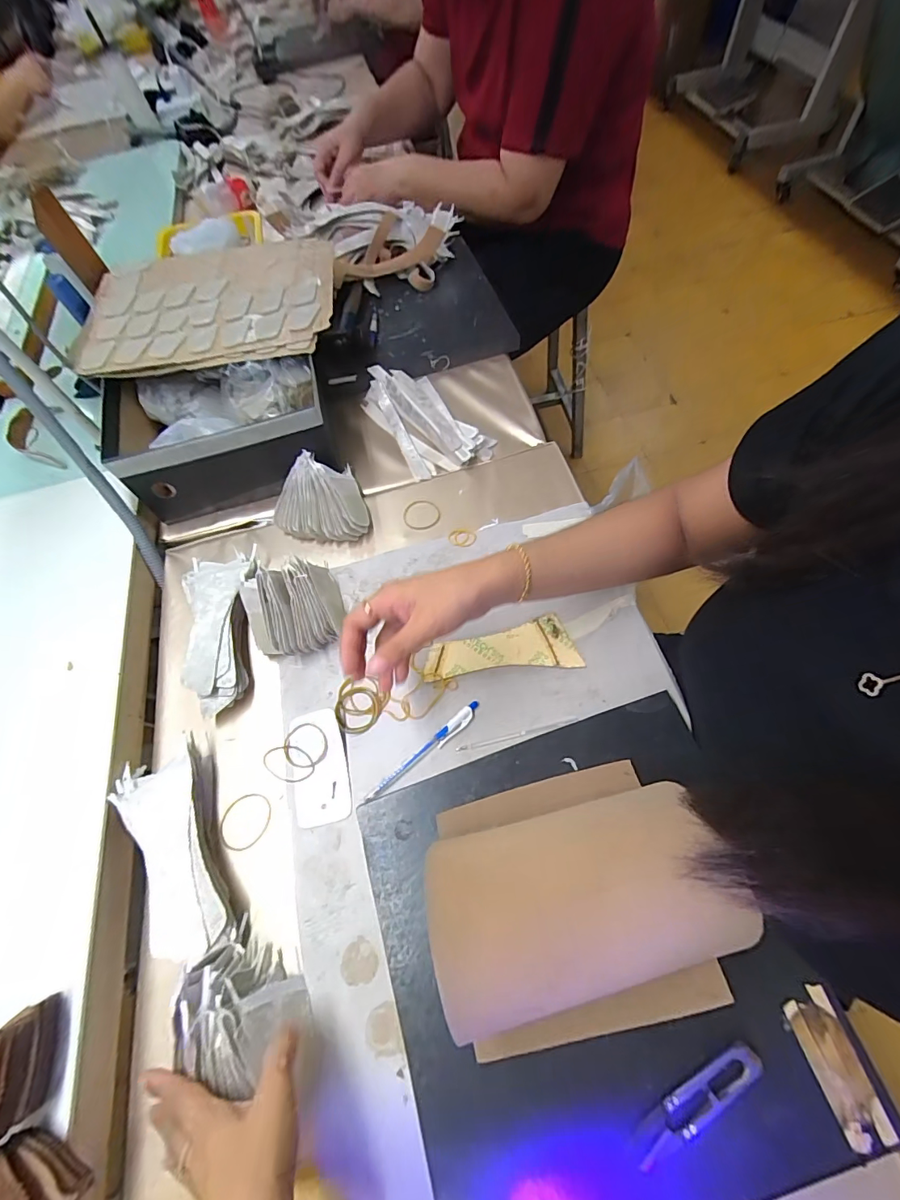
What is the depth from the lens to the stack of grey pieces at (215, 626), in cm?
50.3
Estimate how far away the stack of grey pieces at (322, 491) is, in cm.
56.0
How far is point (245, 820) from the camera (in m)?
0.430
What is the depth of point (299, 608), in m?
0.463
